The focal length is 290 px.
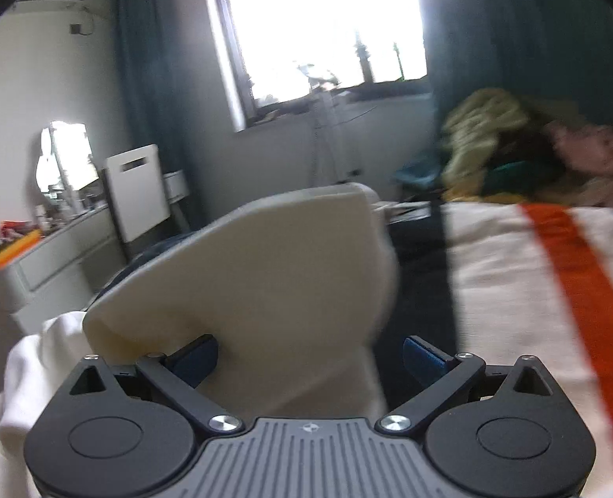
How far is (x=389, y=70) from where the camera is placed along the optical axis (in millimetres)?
1358

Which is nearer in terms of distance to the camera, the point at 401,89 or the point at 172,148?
the point at 401,89

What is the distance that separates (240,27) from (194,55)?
0.34m

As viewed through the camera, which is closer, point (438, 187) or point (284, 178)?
point (438, 187)

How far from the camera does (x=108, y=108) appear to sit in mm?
1489

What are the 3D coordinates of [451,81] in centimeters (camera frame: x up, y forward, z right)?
(79.0, 107.7, 66.1)

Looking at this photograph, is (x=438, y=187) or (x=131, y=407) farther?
(x=438, y=187)

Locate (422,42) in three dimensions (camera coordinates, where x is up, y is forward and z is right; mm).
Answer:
(981, 1042, 531)

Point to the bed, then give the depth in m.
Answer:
[505, 269], 0.258 m

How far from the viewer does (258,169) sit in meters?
1.65

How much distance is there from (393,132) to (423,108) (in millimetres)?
202

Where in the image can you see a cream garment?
[269,277]

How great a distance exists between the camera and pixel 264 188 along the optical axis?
1.68 meters

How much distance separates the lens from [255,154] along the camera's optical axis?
5.344ft

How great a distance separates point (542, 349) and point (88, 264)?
1.47 meters

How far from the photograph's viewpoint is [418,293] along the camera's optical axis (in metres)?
0.27

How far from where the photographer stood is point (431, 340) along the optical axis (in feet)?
0.68

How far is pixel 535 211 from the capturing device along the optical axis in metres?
0.32

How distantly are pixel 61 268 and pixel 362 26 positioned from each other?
6.225ft
